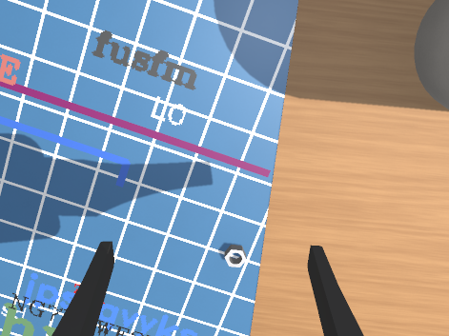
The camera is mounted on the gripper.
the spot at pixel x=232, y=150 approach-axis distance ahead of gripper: 6.0 cm
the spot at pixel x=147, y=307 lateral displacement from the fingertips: 3.5 cm to the left
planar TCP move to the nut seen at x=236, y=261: 1.2 cm to the right and 4.9 cm down
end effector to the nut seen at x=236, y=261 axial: 4.4 cm
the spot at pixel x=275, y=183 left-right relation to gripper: Right
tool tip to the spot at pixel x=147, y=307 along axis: 4.1 cm
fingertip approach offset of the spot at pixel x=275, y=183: 5.6 cm
